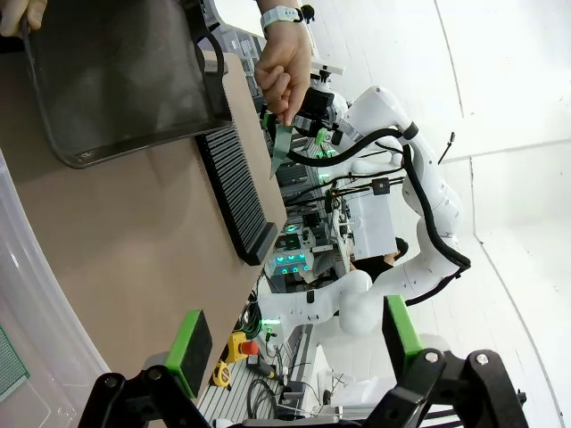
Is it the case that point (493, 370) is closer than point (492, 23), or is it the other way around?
point (493, 370)

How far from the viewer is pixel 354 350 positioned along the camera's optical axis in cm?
364.7

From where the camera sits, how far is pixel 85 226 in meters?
0.353

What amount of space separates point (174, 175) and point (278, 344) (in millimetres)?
768

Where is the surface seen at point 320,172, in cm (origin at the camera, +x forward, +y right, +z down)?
(265.2, 29.4, -38.3)

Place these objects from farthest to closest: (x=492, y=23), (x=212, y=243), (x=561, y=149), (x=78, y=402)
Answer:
(x=561, y=149), (x=492, y=23), (x=212, y=243), (x=78, y=402)

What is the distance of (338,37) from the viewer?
3745 millimetres

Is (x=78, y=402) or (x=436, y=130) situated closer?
(x=78, y=402)

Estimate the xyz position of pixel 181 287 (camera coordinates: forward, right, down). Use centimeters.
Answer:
(52.2, -17.6, 11.7)

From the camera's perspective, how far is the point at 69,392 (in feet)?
0.871

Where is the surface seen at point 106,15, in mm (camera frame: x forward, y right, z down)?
(386, -284, -323)

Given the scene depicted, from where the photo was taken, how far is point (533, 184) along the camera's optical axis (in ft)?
12.953

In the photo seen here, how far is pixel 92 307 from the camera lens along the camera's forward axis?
33.8cm

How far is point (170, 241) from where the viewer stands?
0.520 meters

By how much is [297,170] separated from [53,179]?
8.078ft

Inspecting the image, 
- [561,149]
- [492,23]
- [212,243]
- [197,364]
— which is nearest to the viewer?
[197,364]

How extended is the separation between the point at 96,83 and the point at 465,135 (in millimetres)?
4627

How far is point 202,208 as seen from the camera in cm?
63.4

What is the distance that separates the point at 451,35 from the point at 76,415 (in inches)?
185.27

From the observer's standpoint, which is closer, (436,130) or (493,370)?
(493,370)

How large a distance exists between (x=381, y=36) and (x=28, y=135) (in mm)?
4306

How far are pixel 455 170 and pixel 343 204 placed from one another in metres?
2.403

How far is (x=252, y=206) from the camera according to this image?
82.2cm
